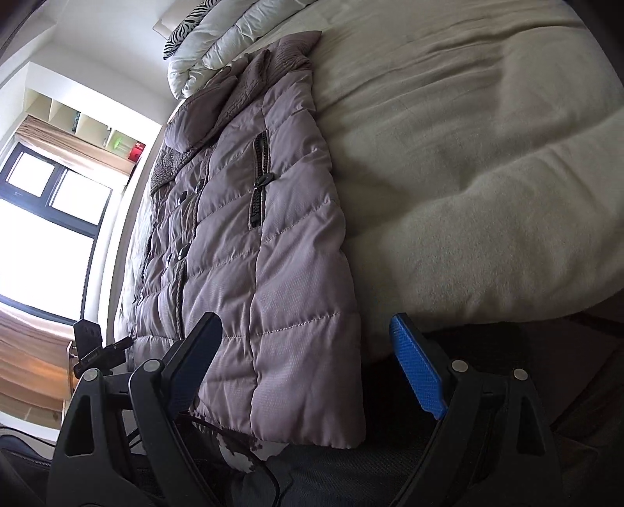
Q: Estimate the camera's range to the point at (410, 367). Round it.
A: It's roughly 8 cm from the lens.
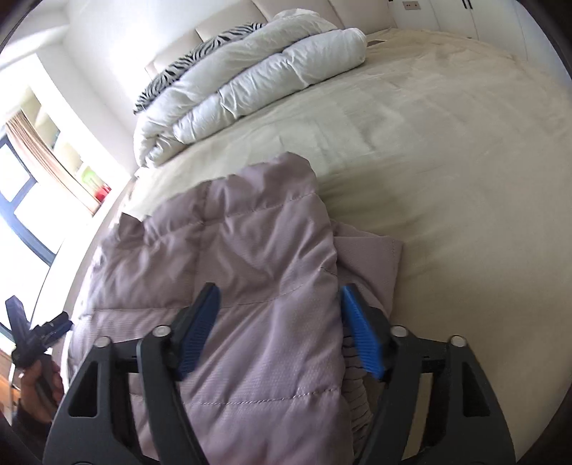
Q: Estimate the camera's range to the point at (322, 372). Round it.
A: It's roughly 9 cm from the lens.
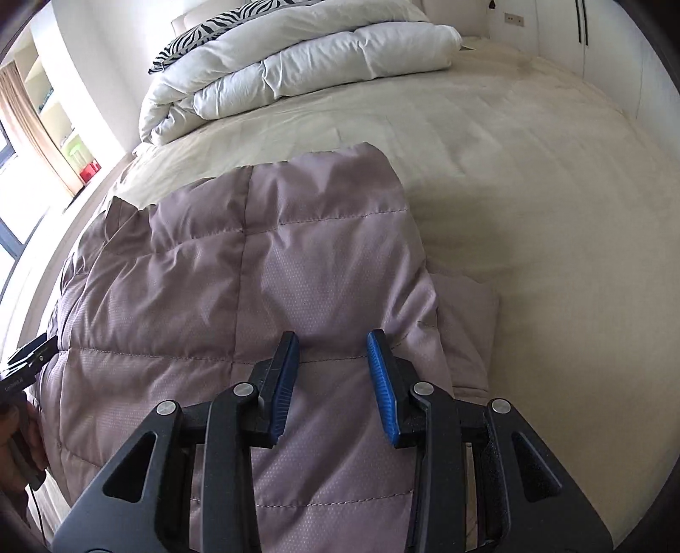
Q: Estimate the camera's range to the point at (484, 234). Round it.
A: It's roughly 18 cm from the lens.
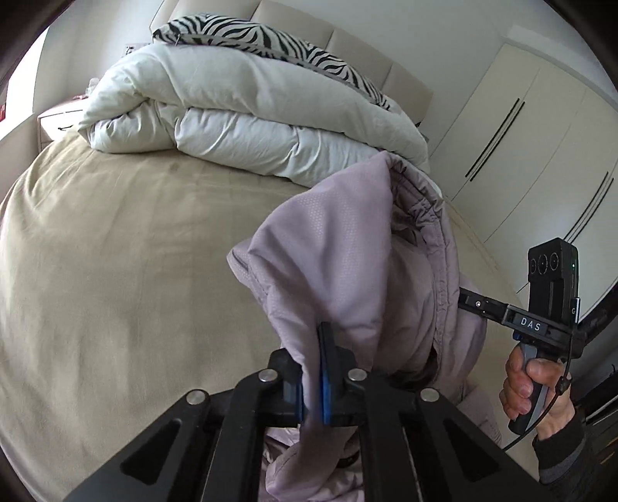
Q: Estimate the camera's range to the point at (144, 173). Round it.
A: It's roughly 31 cm from the lens.
